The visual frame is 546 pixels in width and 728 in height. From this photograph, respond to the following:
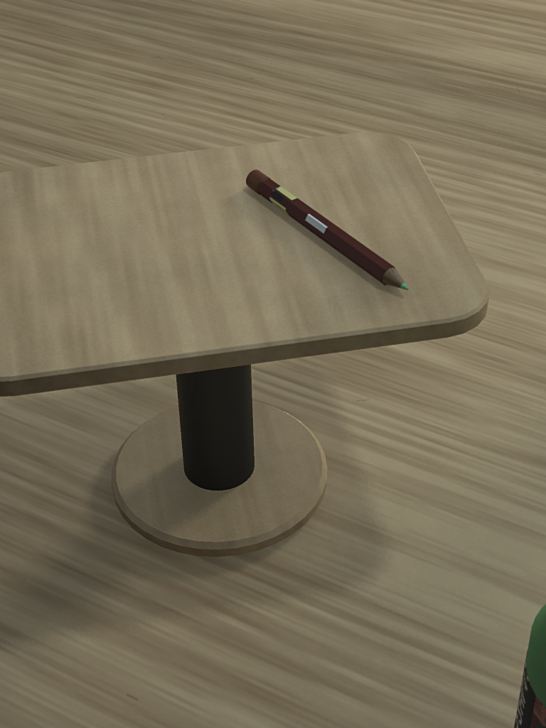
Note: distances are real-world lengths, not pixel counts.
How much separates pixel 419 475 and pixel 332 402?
5.7 cm

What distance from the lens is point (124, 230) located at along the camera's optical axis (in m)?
0.453

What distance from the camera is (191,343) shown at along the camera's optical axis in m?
0.403

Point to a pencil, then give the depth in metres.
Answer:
(325, 229), 0.440 metres

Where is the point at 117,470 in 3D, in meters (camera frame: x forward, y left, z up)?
(0.516, 0.062, -0.043)

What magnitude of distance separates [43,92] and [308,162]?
0.346 meters

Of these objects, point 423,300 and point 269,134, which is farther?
point 269,134

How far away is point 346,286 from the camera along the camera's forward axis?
1.395 feet

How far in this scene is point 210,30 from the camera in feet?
2.776

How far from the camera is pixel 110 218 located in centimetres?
45.9

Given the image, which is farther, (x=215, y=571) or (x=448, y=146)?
(x=448, y=146)

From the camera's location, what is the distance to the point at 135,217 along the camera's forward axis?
0.460 m

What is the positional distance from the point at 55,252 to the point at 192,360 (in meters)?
0.076

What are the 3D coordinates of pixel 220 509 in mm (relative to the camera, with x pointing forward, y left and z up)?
(498, 20, -56)

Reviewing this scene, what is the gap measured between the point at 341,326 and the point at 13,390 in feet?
0.342

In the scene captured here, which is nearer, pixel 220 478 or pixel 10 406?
pixel 220 478

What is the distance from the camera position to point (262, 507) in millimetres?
499

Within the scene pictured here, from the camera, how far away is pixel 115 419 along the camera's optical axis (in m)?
0.552
